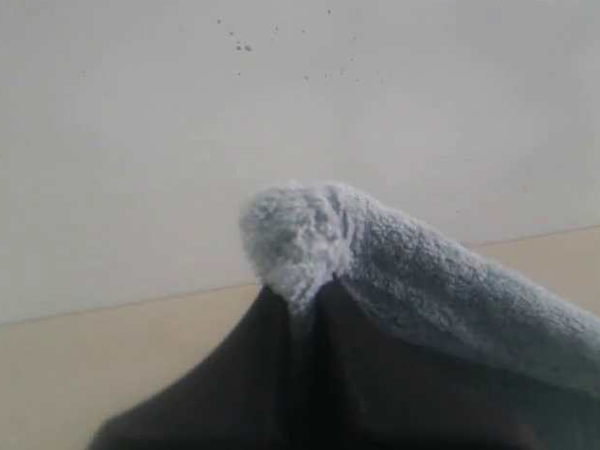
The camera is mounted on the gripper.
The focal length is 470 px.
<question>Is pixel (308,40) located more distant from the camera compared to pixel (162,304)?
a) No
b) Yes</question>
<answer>a</answer>
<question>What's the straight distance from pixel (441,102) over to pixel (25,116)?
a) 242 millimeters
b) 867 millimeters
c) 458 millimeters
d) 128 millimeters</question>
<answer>c</answer>
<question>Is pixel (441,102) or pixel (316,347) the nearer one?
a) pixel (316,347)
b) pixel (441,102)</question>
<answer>a</answer>
